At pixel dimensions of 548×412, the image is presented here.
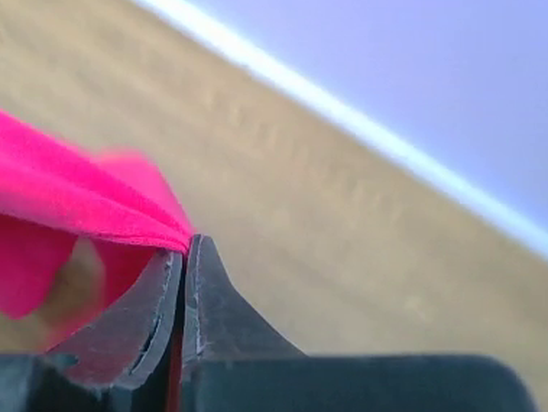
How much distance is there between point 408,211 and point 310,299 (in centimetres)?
15.0

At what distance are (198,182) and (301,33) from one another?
7.75 inches

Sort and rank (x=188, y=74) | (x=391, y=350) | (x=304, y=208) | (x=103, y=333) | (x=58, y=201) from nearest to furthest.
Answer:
(x=103, y=333) → (x=58, y=201) → (x=391, y=350) → (x=304, y=208) → (x=188, y=74)

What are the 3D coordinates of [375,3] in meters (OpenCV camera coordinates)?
(0.094, -0.190, 0.539)

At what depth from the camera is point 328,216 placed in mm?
601

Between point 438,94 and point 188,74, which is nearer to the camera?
point 438,94

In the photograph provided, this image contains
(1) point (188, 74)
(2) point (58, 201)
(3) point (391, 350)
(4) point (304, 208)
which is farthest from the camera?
(1) point (188, 74)

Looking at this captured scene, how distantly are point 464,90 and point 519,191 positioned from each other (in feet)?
0.43

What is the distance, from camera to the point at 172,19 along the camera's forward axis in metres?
0.68

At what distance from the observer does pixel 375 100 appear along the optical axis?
63.1 centimetres

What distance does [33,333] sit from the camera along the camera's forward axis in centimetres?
49.0

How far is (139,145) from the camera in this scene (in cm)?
59.6

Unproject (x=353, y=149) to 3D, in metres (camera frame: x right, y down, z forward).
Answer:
(0.086, -0.063, 0.644)

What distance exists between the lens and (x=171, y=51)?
659 mm

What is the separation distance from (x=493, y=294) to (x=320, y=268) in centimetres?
17.6

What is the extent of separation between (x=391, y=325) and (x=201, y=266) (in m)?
0.47

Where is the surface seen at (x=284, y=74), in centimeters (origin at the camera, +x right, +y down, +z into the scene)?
(1.1, -15.5, 67.0)

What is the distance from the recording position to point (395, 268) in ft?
1.94

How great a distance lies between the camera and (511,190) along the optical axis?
62.1cm

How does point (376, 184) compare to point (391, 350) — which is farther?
point (376, 184)

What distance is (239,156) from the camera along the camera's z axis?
0.61 m

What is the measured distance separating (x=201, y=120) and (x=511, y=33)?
31.1 cm

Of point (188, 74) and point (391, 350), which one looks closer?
point (391, 350)
